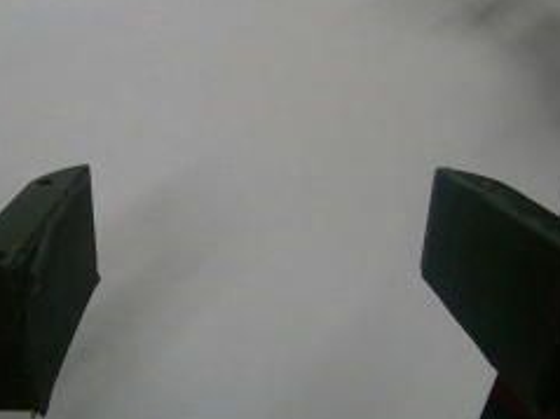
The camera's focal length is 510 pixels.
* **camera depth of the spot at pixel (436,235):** 11 cm
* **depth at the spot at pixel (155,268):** 15 cm
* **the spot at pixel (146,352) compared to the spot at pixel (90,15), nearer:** The spot at pixel (146,352)
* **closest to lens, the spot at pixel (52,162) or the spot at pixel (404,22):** The spot at pixel (52,162)
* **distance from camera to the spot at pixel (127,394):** 13 cm
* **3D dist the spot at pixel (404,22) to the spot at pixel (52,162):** 23 cm
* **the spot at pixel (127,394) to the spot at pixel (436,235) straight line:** 9 cm
